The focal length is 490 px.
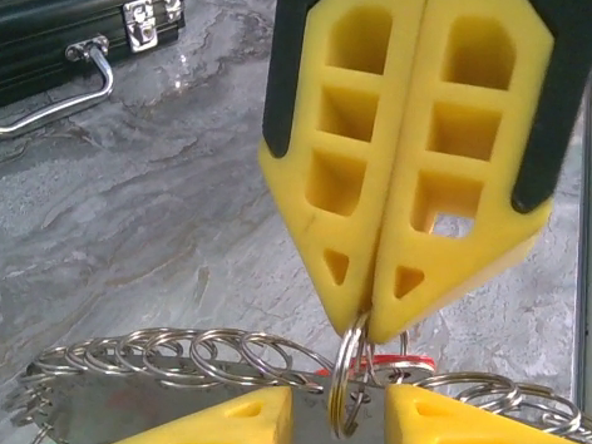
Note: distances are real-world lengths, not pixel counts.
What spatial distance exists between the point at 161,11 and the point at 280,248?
261 mm

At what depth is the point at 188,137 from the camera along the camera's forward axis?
363mm

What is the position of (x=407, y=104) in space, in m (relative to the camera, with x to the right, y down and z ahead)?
(0.018, -0.019, 0.079)

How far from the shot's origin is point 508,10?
71 mm

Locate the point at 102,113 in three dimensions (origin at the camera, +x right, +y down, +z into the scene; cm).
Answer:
(-14.5, -8.1, 37.9)

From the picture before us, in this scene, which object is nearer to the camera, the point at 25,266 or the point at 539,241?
the point at 25,266

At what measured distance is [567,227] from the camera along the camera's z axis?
315 mm

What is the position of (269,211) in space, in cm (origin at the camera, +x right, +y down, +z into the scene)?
(-1.6, -0.7, 31.2)

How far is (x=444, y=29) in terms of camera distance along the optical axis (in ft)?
0.246

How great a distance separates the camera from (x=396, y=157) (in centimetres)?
8.1

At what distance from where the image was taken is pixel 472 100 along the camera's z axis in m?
0.074

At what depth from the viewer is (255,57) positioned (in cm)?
45.7

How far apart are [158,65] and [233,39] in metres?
0.085

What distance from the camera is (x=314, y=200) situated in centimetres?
9.2

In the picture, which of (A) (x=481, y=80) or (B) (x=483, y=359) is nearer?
(A) (x=481, y=80)

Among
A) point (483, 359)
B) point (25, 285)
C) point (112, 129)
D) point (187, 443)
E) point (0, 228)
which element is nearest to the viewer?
point (187, 443)

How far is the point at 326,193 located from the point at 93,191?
0.259m

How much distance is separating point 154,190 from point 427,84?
26.8 centimetres

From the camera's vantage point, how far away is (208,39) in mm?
476

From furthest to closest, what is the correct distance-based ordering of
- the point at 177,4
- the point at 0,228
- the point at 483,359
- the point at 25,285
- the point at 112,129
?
the point at 177,4 > the point at 112,129 > the point at 0,228 > the point at 25,285 > the point at 483,359

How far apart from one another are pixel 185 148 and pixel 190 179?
0.034 metres

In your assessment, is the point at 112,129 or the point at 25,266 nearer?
the point at 25,266

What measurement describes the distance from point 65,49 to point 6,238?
0.554 ft
